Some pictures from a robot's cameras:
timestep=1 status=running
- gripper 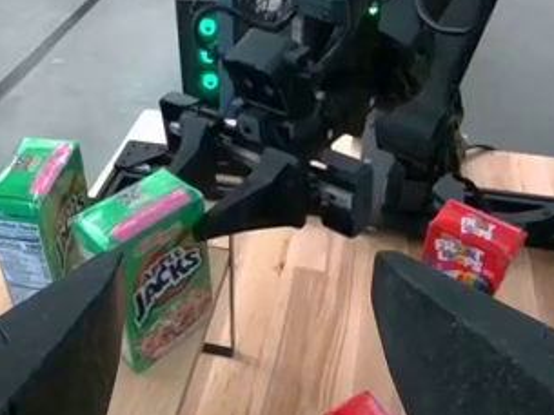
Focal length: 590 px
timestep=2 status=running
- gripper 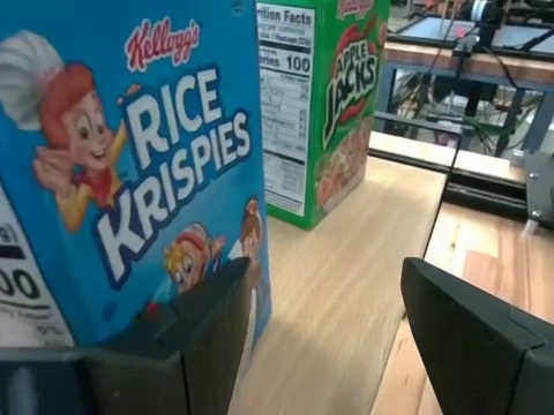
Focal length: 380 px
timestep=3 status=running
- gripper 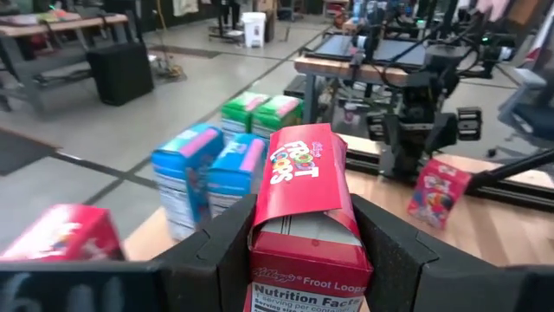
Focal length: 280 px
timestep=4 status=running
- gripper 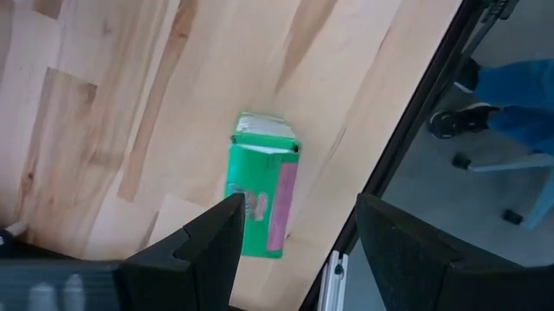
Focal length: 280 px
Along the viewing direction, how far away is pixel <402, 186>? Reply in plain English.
The distance between the lens and pixel <402, 186> is 118.1cm.
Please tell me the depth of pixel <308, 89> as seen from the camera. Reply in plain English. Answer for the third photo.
The estimated depth of pixel <308, 89> from the camera is 179.8cm.
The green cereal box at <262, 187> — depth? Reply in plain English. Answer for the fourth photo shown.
The distance between the camera and the green cereal box at <262, 187> comes out to 15.4cm.
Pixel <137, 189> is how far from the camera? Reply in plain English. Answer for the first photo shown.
The photo places pixel <137, 189> at a depth of 36.0cm.
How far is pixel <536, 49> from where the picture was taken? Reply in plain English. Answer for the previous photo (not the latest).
From where the picture was taken, pixel <536, 49> is about 208.7cm away.
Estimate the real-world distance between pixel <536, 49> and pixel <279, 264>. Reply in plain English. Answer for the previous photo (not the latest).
From pixel <536, 49> to pixel <279, 264> it is 291.3cm.
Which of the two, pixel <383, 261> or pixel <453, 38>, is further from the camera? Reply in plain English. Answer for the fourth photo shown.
Between pixel <383, 261> and pixel <453, 38>, the greater distance from the camera belongs to pixel <453, 38>.
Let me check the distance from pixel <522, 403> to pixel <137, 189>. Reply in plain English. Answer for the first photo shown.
The estimated distance from pixel <137, 189> to pixel <522, 403> is 31.4cm.
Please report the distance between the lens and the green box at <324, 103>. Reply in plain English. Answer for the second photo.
The green box at <324, 103> lies at roughly 16.4cm from the camera.
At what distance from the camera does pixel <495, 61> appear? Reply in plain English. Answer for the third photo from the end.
By my estimate, pixel <495, 61> is 125.1cm from the camera.
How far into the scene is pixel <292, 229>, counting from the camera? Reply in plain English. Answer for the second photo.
Seen from the camera, pixel <292, 229> lies at a depth of 19.7cm.
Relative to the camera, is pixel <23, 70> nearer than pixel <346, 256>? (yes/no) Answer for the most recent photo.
Yes
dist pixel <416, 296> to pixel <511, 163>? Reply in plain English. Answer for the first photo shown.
Pixel <416, 296> and pixel <511, 163> are 80.7cm apart.
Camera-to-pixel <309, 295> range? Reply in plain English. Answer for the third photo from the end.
Along the camera's viewing axis, pixel <309, 295> is 15.9cm out.
